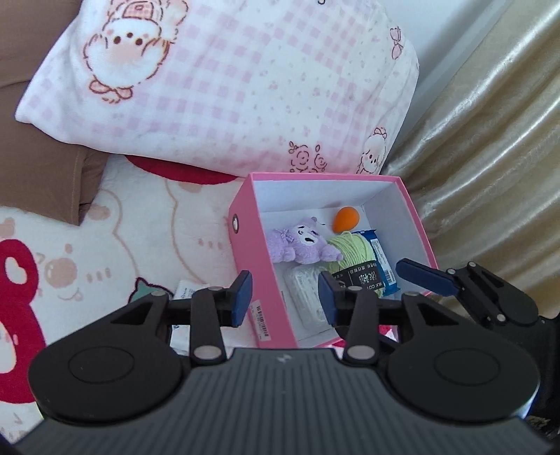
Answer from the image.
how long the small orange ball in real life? ~5.5 cm
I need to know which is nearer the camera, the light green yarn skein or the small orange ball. The light green yarn skein
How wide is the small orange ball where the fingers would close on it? ~3.9 cm
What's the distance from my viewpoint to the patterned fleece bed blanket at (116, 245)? ~27.9 cm
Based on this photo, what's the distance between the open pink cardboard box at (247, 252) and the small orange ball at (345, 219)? ~20.1 cm
